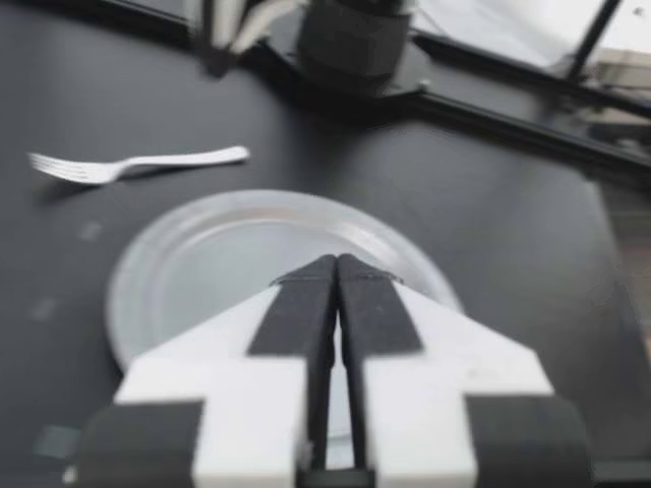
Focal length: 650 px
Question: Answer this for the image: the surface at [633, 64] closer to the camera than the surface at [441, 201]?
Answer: Nope

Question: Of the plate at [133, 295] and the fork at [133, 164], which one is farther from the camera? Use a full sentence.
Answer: Of the fork at [133, 164] and the plate at [133, 295], the more distant from the viewpoint is the fork.

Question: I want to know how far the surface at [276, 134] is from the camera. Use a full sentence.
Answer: From where the picture was taken, the surface at [276, 134] is about 64.2 cm away.

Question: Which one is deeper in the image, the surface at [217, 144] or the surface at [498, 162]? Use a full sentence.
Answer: Of the surface at [498, 162] and the surface at [217, 144], the more remote from the camera is the surface at [498, 162].

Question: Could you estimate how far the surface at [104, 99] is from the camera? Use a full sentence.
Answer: The scene depth at the surface at [104, 99] is 61.1 cm.

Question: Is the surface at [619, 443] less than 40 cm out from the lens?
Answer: Nope

